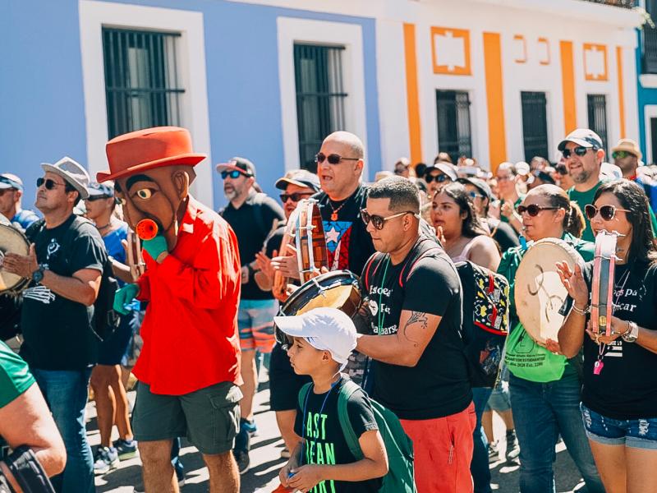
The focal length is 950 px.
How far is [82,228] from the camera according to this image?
5.47 meters

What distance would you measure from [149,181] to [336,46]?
928cm

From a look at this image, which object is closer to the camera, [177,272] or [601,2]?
[177,272]

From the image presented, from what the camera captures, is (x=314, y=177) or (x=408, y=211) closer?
(x=408, y=211)

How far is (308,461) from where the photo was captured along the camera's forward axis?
11.8 feet

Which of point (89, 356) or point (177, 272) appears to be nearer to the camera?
point (177, 272)

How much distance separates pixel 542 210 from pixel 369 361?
128cm

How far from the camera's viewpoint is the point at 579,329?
427 cm

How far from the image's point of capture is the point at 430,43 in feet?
50.2

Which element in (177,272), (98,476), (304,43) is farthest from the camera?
(304,43)

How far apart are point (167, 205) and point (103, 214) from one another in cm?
259

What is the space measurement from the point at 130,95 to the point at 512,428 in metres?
6.40

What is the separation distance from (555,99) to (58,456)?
16794 millimetres

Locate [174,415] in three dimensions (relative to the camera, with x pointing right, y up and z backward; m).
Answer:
(-0.77, -0.85, -4.77)

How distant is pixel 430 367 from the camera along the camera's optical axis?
13.4ft

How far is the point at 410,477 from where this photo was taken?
3547 millimetres

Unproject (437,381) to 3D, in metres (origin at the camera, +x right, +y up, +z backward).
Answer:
(0.47, -0.58, -4.10)

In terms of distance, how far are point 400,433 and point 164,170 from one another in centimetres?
193

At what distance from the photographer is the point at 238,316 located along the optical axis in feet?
24.4

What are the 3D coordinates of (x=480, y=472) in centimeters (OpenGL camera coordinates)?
(80, -120, -505)

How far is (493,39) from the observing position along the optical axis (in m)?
16.9

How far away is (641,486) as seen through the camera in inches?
158

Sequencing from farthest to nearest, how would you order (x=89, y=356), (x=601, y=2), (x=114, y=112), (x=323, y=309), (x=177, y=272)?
(x=601, y=2) > (x=114, y=112) > (x=89, y=356) > (x=177, y=272) > (x=323, y=309)
